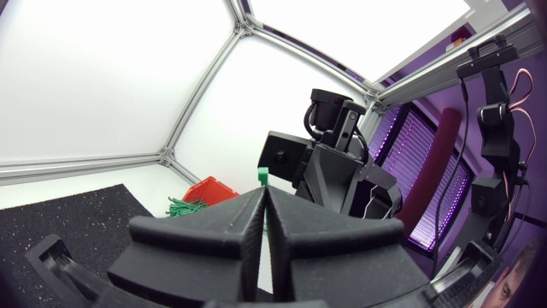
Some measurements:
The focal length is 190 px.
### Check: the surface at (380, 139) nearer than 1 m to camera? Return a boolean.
false

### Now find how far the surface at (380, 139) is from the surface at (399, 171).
0.59 m

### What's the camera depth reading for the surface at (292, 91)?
0.82 m

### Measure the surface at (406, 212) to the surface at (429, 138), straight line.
1.36 m

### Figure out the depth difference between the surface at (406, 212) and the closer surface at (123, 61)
1.37 m

